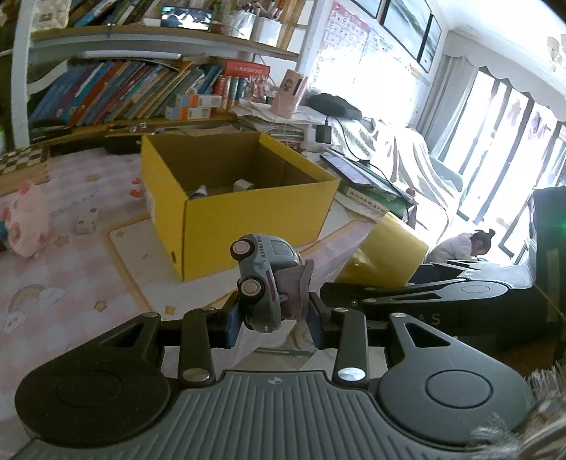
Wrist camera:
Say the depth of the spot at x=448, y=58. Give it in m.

Approximately 2.455 m.

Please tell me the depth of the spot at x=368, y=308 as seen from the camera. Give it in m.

About 0.137 m from the camera.

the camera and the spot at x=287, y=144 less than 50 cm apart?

no

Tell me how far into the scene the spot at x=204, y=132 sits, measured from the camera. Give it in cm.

Around 75.0 cm.

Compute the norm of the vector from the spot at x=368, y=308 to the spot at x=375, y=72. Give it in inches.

~86.7 in

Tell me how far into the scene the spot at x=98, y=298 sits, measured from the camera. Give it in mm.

Roughly 252 mm from the viewpoint.

